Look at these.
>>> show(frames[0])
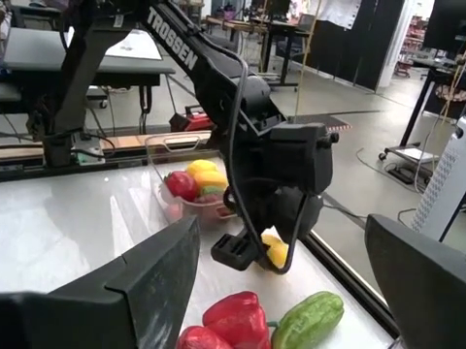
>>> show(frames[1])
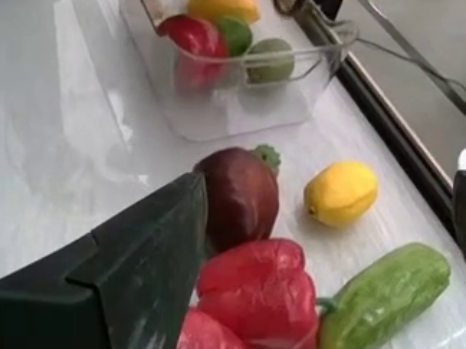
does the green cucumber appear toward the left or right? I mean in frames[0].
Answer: Right.
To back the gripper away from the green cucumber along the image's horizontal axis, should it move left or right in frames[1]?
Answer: Left.
